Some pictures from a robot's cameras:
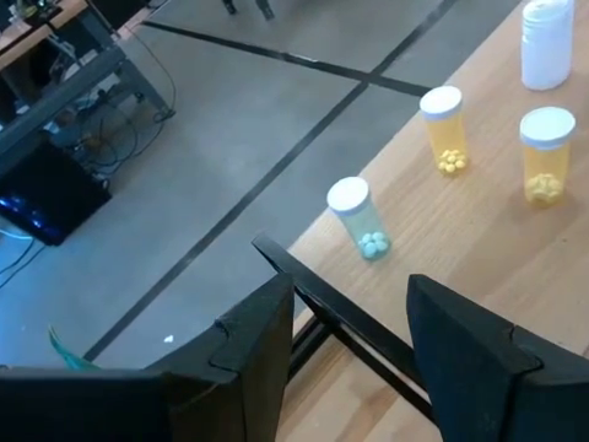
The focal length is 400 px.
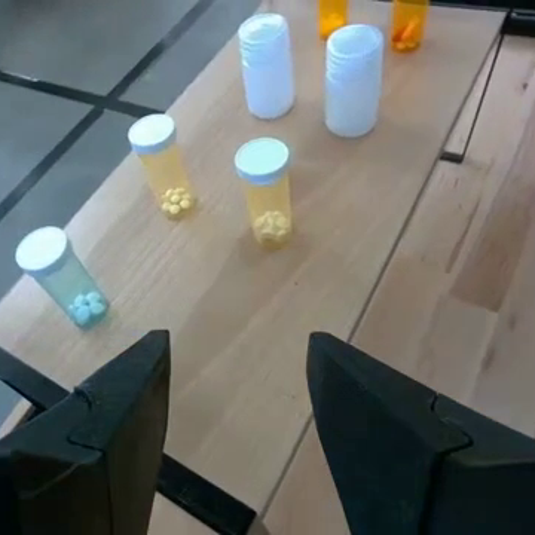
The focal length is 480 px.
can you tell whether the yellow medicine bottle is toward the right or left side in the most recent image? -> left
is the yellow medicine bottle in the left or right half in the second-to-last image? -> right
